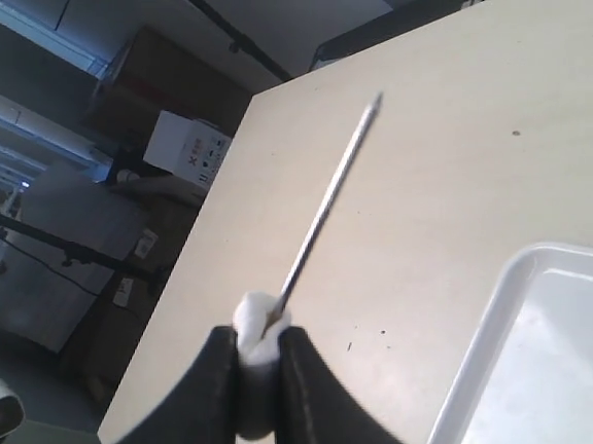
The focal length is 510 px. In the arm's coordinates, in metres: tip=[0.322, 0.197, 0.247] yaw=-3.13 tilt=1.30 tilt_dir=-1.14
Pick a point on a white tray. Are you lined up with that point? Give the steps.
White tray: at (514, 429)
Spot straight below the gripper: right of the image
Gap right in the image ≈ -0.082 m
Gap up in the image ≈ 0.063 m
Image right, in the arm's axes = (cos(yaw), sin(yaw)) = (cos(-3.13), sin(-3.13)) = (-1.000, -0.012)
Image up, in the arm's axes = (-sin(yaw), cos(yaw)) = (0.012, -1.000)
Move = gap right × image right + gap up × image up = -0.082 × (-1.000, -0.012) + 0.063 × (0.012, -1.000) = (0.083, -0.062) m
Goal = tip + move = (0.322, 0.197) + (0.083, -0.062) = (0.405, 0.135) m
Distance to move = √(0.083² + (-0.062)²) = 0.104 m
Lined up (within 0.02 m)? 0.104 ≥ 0.02, so no
